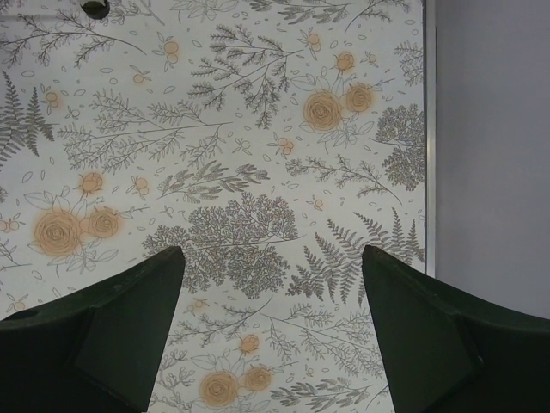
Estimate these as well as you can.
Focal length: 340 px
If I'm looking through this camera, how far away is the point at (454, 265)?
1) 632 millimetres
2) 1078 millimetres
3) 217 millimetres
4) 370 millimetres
4) 370 millimetres
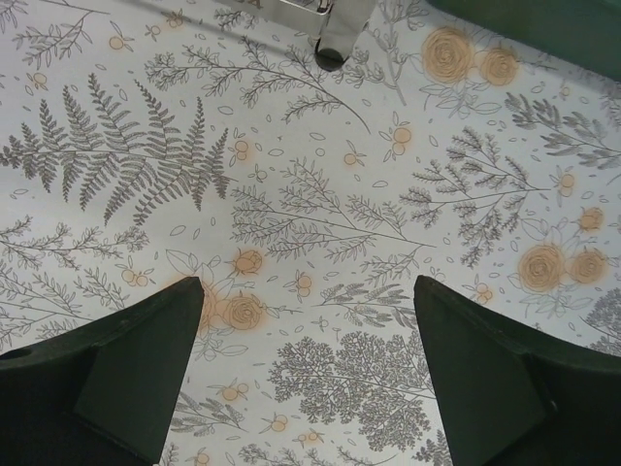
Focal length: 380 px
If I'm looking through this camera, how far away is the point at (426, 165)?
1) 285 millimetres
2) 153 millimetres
1) 285 millimetres
